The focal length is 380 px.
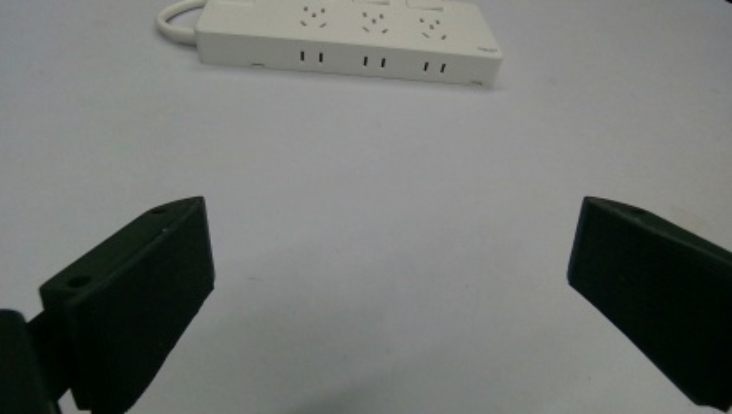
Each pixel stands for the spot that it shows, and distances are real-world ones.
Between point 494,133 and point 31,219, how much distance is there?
253 mm

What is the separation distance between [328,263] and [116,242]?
0.11 m

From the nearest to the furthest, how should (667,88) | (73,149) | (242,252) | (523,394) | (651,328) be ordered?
(651,328) → (523,394) → (242,252) → (73,149) → (667,88)

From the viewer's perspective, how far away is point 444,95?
267 mm

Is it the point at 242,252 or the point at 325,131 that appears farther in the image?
the point at 325,131

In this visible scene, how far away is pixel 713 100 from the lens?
0.31m

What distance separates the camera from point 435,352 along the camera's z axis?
0.15 meters

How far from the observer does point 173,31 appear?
26.4cm

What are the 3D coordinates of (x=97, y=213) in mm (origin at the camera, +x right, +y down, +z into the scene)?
(-125, 3, 173)

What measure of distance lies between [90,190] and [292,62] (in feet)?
0.48

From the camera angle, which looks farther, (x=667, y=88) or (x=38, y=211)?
(x=667, y=88)

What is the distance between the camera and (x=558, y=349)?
0.520 feet

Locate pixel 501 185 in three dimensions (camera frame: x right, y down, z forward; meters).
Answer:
(0.078, -0.013, 0.216)

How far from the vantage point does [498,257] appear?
18.5cm

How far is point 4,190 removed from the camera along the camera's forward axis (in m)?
0.17

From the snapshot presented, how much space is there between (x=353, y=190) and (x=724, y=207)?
0.751 ft

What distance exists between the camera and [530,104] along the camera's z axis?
10.72 inches

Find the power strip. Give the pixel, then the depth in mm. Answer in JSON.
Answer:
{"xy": [346, 38], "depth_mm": 256}
